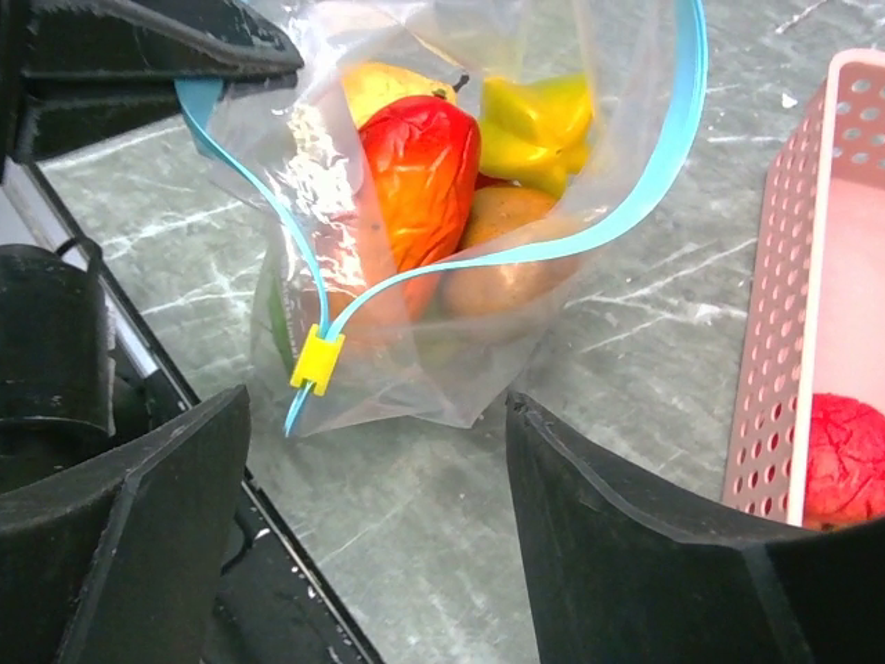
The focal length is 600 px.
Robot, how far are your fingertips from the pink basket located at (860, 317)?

341 mm.

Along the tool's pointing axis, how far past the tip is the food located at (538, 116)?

140 mm.

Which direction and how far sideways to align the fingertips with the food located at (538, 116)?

Right 63 mm.

